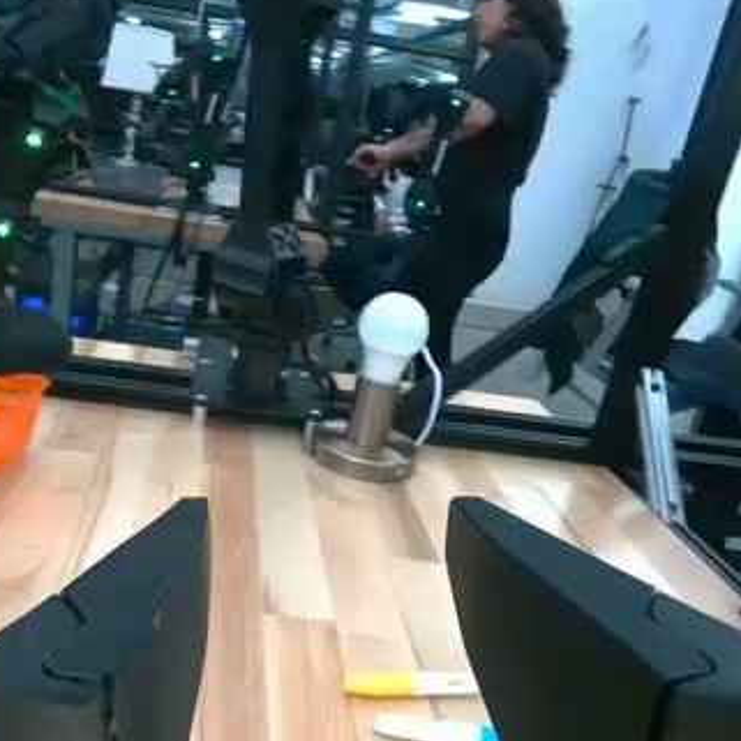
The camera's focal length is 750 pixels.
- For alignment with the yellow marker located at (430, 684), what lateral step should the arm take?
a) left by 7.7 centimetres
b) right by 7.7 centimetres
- b
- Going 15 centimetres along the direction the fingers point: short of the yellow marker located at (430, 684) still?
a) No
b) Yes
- b
